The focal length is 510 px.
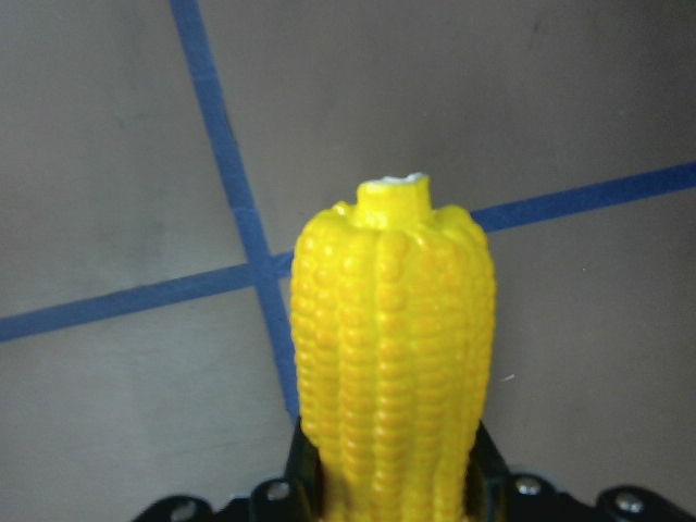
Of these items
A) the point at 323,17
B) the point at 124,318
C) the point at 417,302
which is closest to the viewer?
the point at 417,302

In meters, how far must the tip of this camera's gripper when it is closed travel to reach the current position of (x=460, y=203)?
0.097

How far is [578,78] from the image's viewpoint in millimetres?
192

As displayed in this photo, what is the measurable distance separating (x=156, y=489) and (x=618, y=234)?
0.756 feet

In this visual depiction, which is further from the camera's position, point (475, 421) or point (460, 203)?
point (460, 203)

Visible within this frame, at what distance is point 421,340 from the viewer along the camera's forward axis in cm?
11.5

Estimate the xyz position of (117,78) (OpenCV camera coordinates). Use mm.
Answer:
(-88, -70, 191)

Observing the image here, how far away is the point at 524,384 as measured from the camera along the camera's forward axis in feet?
0.721

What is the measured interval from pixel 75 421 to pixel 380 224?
0.596ft

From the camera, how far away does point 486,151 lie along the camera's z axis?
0.198m

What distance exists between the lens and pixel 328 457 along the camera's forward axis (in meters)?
0.130

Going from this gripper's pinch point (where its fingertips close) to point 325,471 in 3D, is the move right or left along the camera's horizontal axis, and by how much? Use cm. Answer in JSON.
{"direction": "left", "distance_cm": 1.8}

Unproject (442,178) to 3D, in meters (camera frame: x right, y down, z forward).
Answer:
(0.037, -0.033, 0.200)

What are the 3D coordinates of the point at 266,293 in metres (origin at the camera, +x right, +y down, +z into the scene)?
(-0.034, 0.013, 0.210)

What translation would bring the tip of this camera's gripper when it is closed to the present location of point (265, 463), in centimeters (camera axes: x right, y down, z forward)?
(-5.0, 3.3, 6.7)

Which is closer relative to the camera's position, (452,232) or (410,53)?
(452,232)

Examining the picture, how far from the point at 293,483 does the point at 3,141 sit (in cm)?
17.6

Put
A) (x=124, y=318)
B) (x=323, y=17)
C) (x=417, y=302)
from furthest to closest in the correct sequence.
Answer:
1. (x=124, y=318)
2. (x=323, y=17)
3. (x=417, y=302)

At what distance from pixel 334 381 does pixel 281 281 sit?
9.2cm

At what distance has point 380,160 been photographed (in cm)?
19.8

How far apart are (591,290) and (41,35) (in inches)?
9.36

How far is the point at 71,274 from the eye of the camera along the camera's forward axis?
0.208 metres

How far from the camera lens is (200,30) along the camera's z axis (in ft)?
0.615

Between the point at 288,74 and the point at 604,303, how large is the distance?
0.159 meters

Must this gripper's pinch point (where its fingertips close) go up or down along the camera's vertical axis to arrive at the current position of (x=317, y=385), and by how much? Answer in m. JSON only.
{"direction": "up", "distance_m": 0.027}

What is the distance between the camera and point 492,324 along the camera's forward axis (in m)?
0.127
